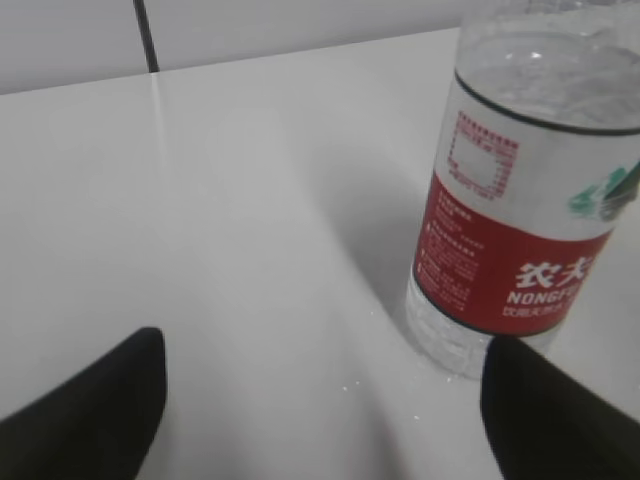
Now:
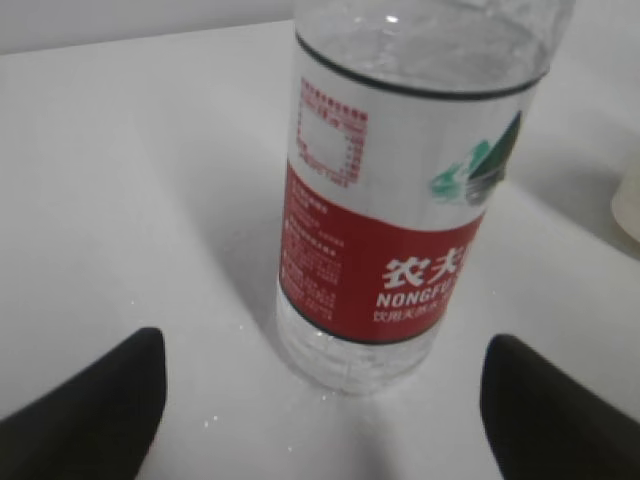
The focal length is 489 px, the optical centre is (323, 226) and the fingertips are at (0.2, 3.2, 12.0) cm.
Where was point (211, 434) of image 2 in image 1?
[348, 397]
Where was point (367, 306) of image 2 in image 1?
[498, 301]
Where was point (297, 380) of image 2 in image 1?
[422, 362]
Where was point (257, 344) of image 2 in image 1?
[386, 328]
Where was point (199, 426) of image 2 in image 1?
[339, 389]
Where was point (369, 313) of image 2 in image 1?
[499, 308]
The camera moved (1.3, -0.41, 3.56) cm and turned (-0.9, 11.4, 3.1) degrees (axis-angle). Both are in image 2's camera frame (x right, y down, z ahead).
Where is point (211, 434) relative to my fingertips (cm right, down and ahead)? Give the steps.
In image 1: (348, 397)
Lens distortion: small
Without the rotation = (348, 397) rotated by (0.9, -11.4, -3.1) degrees = (259, 391)
Shift in x = 259 - 211 = 48 px
Pixels from centre = 259 - 323 = -64 px
Depth = (focal length · move right - pixels from centre · move ahead) / shift = (489 · 1.3 - (-64) · 3.56) / 48 = (635.7 - (-227.84)) / 48 = 863.54 / 48 = 18.0 cm
Right of the camera = (x - centre x) · depth / focal length = (211 - 323) · 18.0 / 489 = -4.1 cm
Down from the camera = (y - centre y) · depth / focal length = (434 - 226) · 18.0 / 489 = 7.7 cm
Offset = (right, down, depth) - fingertips = (-4.1, 7.7, 18.0) - (0.2, 3.2, 12.0) = (-4.3, 4.5, 6.0) cm
Is that point where the fingertips would close? no
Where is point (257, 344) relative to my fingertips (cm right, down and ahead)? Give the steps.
In image 1: (386, 328)
Lens distortion: small
Without the rotation = (386, 328) rotated by (0.9, -11.4, -3.1) degrees = (293, 318)
Shift in x = 293 - 257 = 36 px
Pixels from centre = 293 - 323 = -30 px
Depth = (focal length · move right - pixels from centre · move ahead) / shift = (489 · 1.3 - (-30) · 3.56) / 36 = (635.7 - (-106.8)) / 36 = 742.5 / 36 = 20.6 cm
Right of the camera = (x - centre x) · depth / focal length = (257 - 323) · 20.6 / 489 = -2.8 cm
Down from the camera = (y - centre y) · depth / focal length = (344 - 226) · 20.6 / 489 = 5.0 cm
Offset = (right, down, depth) - fingertips = (-2.8, 5.0, 20.6) - (0.2, 3.2, 12.0) = (-3.0, 1.8, 8.6) cm
Is that point where the fingertips would close? no
